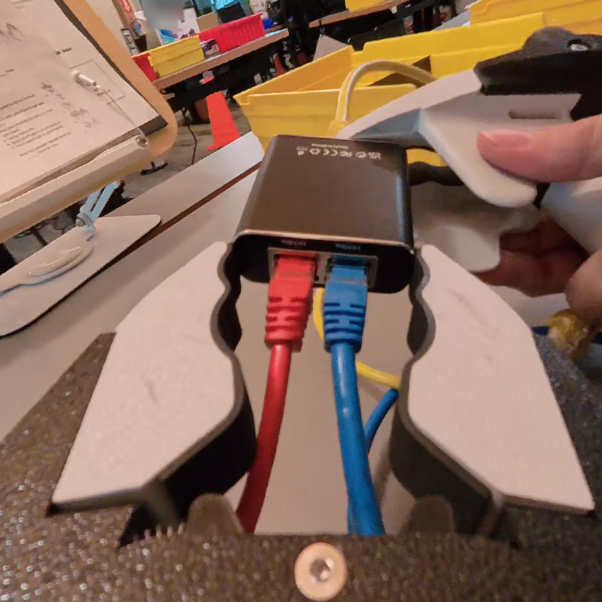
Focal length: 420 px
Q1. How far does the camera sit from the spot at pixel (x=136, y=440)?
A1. About 71 mm.

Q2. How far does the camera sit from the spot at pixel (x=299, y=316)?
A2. About 115 mm.

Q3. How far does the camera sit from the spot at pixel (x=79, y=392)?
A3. About 79 mm.

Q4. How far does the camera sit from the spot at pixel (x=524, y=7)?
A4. About 581 mm.

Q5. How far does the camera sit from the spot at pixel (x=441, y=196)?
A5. About 180 mm.

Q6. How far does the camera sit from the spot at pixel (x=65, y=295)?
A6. About 439 mm.

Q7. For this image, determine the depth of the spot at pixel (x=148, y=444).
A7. About 70 mm.

